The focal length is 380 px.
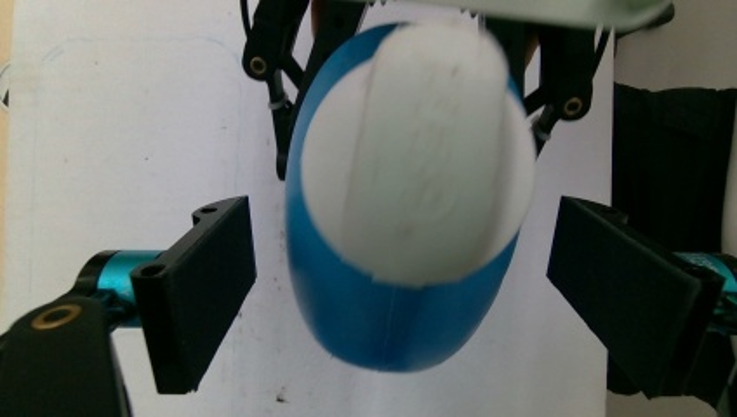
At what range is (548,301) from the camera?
0.979 feet

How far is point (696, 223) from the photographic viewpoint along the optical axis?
1.220 ft

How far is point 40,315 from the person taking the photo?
6.3cm

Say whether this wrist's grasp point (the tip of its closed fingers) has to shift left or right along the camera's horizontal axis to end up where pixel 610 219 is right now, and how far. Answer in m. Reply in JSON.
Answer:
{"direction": "right", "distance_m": 0.045}

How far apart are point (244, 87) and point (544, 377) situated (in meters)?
0.339

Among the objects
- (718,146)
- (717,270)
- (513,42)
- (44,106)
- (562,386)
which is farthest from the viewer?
(718,146)

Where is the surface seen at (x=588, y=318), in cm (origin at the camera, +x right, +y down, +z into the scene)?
(5.2, 2.6, 8.8)

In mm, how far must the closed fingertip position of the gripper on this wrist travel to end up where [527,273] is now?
224

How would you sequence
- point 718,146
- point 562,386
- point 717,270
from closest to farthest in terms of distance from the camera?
point 717,270 → point 562,386 → point 718,146

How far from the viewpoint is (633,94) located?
1.318 ft

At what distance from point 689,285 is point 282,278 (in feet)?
0.917

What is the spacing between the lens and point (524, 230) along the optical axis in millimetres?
300

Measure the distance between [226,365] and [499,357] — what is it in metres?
0.222

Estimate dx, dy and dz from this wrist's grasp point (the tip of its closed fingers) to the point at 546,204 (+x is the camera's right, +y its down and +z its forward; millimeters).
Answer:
(132, -11, 186)

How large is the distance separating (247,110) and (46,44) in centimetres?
18.8

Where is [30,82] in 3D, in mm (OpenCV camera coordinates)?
(-292, -109, 323)

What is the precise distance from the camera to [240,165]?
312mm

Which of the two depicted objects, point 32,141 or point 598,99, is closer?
point 598,99

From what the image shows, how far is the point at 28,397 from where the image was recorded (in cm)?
4.7

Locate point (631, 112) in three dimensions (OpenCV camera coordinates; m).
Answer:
(0.275, -0.101, 0.391)

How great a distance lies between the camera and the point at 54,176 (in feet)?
1.052

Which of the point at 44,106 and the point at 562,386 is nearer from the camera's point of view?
the point at 562,386

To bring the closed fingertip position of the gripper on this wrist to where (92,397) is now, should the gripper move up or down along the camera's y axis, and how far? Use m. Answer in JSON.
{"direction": "down", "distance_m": 0.016}

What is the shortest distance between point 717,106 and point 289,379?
1.565ft

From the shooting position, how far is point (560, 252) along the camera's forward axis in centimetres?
10.2

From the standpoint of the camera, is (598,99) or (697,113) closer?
(598,99)
